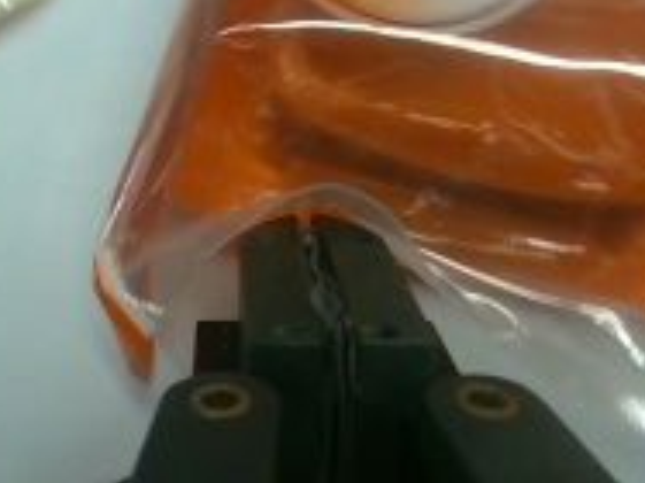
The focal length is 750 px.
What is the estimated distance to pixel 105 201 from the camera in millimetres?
119

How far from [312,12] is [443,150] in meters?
0.03

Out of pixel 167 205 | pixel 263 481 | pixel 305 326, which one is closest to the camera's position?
pixel 263 481

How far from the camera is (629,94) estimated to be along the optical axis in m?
0.10

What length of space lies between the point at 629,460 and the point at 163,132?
74 millimetres

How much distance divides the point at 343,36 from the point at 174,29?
0.126 ft

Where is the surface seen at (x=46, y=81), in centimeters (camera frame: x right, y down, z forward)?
(-5.0, -2.9, 13.2)

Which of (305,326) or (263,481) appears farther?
(305,326)

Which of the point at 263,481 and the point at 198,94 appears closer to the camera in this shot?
the point at 263,481

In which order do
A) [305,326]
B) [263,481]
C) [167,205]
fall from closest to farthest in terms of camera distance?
[263,481] → [305,326] → [167,205]

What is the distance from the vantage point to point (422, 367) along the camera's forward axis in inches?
3.09

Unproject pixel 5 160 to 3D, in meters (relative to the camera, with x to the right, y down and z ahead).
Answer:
(-0.056, -0.014, 0.127)

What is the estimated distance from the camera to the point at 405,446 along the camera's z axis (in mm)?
77

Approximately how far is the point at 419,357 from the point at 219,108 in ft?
0.16

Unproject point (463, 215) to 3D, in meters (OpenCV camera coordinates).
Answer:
(0.018, -0.003, 0.100)

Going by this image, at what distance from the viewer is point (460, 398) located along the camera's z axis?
0.243 feet

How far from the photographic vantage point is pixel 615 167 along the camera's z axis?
0.329ft

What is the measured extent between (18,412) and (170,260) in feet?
0.13

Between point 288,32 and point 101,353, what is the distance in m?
0.06

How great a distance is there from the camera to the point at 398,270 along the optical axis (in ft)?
0.30

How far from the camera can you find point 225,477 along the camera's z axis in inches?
2.40

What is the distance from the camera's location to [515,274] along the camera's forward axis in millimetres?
99
